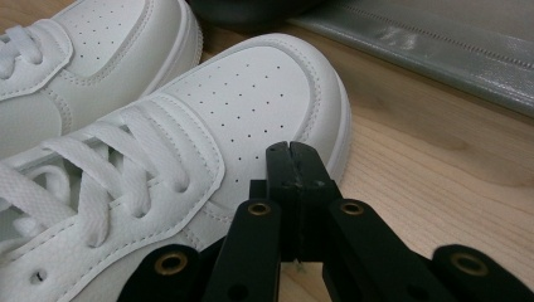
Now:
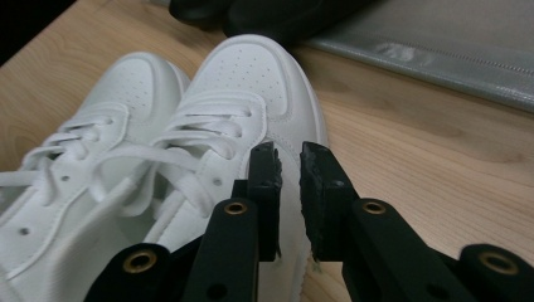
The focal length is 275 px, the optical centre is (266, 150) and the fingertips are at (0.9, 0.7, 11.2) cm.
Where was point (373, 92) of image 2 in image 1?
[365, 87]
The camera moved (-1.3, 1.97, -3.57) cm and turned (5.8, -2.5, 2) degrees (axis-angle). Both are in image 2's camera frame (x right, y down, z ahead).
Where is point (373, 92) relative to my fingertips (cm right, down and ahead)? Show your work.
Match in image 1: (365, 87)
Lens distortion: small
Without the rotation = (365, 87) rotated by (-5.8, 2.5, -2) degrees = (375, 111)
Disparity in y = 111 - 92 = 19 px
Pixels from centre = 111 - 150 = -39 px
Depth = (focal length * move down - pixels from centre * move ahead) / disparity = (275 * 1.97 - (-39) * (-3.57)) / 19 = (541.75 - 139.23) / 19 = 402.52 / 19 = 21.2 cm
Right of the camera = (x - centre x) * depth / focal length = (373 - 266) * 21.2 / 275 = 8.2 cm
Down from the camera = (y - centre y) * depth / focal length = (92 - 150) * 21.2 / 275 = -4.5 cm
Offset = (right, down, depth) - fingertips = (8.2, -4.5, 21.2) - (0.9, 0.7, 11.2) = (7.3, -5.2, 10.0) cm
Would closing now pinch that exact spot? no
